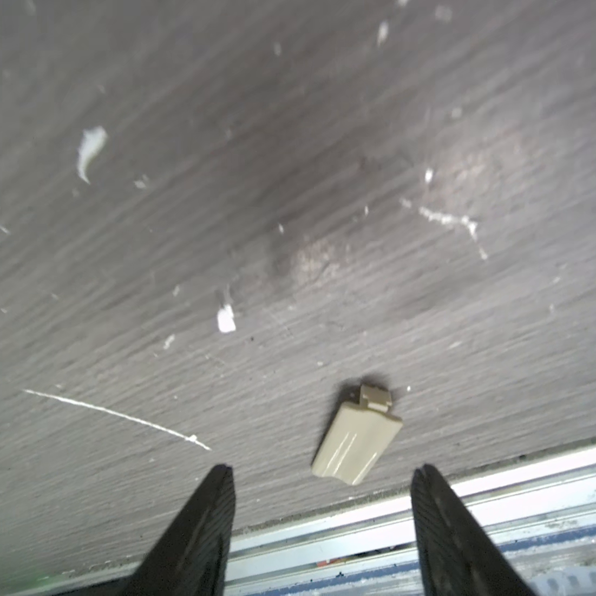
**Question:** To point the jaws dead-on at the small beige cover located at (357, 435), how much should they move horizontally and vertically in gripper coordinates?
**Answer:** 0.014 meters right, 0.029 meters down

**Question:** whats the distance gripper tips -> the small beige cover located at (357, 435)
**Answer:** ~0.051 meters

